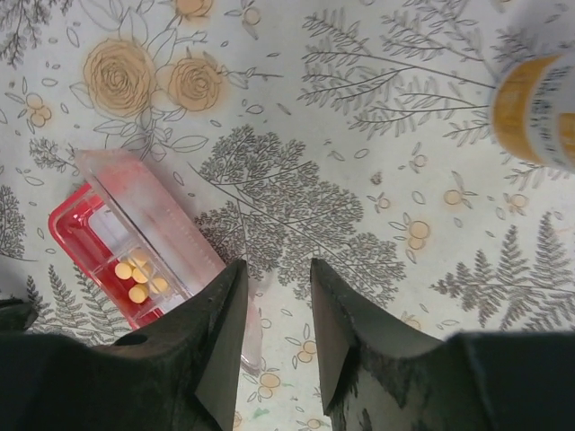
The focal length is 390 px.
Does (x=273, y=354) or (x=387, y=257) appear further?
(x=273, y=354)

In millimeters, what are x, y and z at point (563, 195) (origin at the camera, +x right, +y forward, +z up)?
(142, 201, 10)

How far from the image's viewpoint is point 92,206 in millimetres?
213

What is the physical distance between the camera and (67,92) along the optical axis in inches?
8.12

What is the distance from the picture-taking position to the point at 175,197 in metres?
0.218

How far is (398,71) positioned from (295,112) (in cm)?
5.4

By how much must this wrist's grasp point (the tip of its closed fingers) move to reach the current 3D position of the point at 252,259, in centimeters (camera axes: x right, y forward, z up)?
(-1.7, 7.5, -0.5)

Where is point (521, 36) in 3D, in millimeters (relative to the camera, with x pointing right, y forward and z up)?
(109, 183, 84)

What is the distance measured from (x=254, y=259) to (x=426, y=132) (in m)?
0.115

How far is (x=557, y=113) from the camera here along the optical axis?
0.440 ft

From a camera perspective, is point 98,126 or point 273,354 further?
point 273,354

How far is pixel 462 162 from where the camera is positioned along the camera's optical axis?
200 millimetres

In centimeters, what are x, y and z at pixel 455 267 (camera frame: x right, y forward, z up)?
(9.3, 21.6, -2.9)

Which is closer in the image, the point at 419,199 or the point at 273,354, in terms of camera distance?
the point at 419,199

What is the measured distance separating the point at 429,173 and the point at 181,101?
0.135 metres

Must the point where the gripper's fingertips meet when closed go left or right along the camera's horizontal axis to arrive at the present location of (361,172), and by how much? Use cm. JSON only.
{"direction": "right", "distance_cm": 4.2}

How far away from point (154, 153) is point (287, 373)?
0.156 metres

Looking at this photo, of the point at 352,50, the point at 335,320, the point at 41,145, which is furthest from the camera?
the point at 41,145

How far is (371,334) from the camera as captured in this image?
3.01 inches

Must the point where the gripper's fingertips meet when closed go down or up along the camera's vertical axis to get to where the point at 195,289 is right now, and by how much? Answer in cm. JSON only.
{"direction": "down", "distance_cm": 2.3}

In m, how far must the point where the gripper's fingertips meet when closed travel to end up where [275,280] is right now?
0.080

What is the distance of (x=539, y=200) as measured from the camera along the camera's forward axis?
203 millimetres

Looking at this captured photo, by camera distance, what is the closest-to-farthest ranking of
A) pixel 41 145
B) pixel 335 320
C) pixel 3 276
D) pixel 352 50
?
pixel 335 320 → pixel 352 50 → pixel 41 145 → pixel 3 276

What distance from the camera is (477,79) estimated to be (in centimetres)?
18.9

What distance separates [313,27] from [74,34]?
0.403ft

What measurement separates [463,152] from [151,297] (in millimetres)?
190

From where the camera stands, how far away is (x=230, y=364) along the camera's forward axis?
100 mm
